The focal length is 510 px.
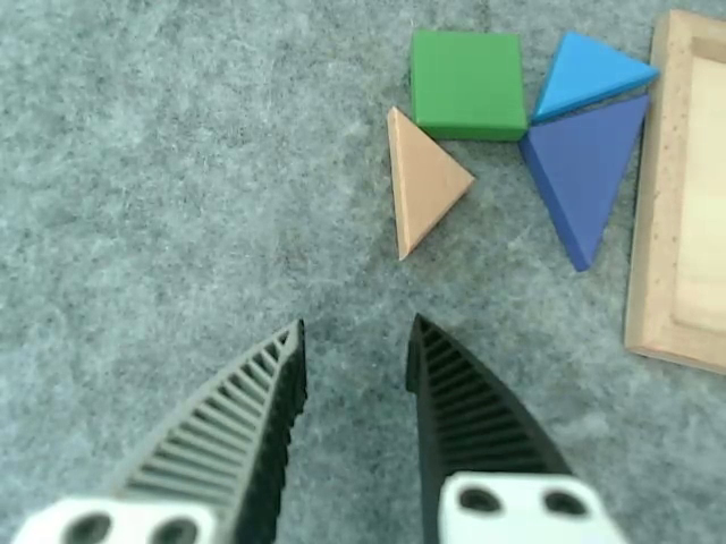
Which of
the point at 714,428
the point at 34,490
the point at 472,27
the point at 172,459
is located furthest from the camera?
the point at 472,27

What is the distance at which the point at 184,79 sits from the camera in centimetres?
16.3

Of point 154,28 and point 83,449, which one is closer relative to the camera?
point 83,449

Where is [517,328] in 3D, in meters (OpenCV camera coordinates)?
(0.047, 0.016, 0.156)

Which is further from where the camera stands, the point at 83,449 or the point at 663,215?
the point at 663,215

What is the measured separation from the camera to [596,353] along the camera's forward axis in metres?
0.157

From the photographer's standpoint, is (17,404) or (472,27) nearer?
(17,404)

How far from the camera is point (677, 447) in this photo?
15.3cm

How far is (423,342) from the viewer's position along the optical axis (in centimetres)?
12.3

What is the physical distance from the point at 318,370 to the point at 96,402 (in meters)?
0.060

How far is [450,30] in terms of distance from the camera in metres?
0.178

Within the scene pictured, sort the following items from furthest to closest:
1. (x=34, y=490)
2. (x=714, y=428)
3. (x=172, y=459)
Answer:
(x=714, y=428)
(x=34, y=490)
(x=172, y=459)

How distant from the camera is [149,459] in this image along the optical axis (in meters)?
0.085

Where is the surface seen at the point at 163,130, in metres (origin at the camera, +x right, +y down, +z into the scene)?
(-0.061, -0.044, 0.159)

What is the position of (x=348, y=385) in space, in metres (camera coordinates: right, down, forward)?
(-0.004, 0.032, 0.146)

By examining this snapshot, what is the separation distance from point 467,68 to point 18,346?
15.4 centimetres

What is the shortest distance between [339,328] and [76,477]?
0.259 feet

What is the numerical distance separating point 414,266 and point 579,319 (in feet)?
0.176

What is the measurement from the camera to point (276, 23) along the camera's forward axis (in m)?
0.171

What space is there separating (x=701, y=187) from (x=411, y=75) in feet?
0.339

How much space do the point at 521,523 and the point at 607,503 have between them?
9.6 cm

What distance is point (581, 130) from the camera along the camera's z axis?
16.4 cm

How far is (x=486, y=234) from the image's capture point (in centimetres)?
16.1
